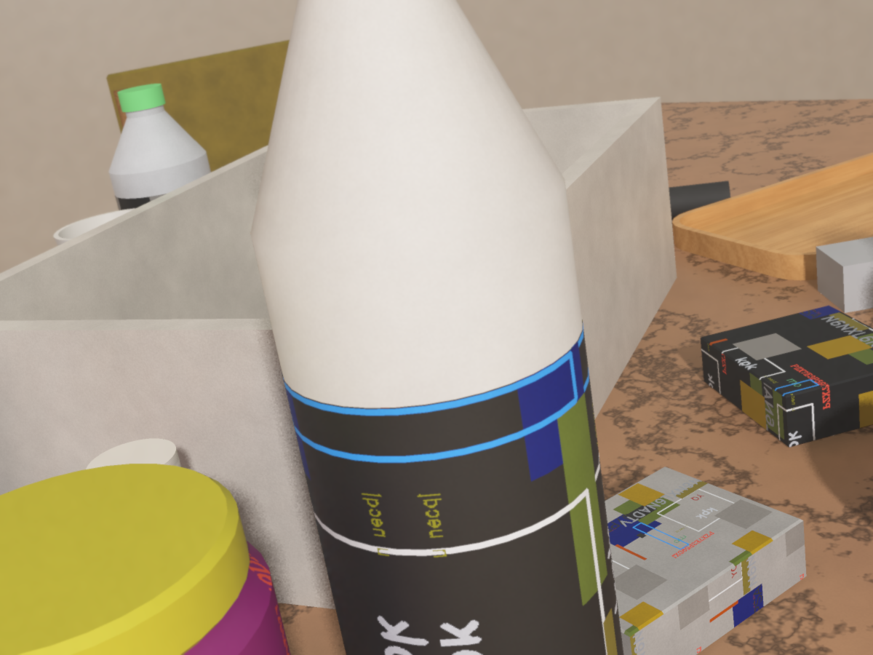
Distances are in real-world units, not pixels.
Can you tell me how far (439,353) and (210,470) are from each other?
0.22 m

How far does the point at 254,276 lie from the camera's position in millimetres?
728

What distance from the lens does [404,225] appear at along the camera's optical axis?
232 mm

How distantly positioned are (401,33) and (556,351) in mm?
79

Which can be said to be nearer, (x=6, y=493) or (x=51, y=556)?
(x=51, y=556)

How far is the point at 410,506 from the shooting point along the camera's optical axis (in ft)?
0.83

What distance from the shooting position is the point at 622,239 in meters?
0.61

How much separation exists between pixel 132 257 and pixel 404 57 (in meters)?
0.42

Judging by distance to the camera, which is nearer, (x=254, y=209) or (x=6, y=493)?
(x=6, y=493)

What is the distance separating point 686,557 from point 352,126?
22.6cm

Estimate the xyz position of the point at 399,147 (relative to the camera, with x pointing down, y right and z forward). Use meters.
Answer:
(-0.038, -0.008, 0.233)

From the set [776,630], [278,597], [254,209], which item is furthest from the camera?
[254,209]

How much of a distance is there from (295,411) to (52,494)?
0.06 m

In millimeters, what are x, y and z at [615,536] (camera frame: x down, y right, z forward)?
(77, 66, 412)

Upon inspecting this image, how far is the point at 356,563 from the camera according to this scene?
270mm

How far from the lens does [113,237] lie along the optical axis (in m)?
0.60

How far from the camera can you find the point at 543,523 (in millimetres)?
262

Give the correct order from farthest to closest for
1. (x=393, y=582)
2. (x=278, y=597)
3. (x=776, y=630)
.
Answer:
(x=278, y=597) → (x=776, y=630) → (x=393, y=582)

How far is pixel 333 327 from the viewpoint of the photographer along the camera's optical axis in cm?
24.3

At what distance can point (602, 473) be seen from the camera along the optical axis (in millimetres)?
509

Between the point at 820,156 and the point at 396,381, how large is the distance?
0.81 metres

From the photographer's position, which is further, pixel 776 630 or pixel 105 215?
pixel 105 215

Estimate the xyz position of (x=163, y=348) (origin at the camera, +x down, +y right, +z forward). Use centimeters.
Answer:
(0.8, -10.4, 42.4)
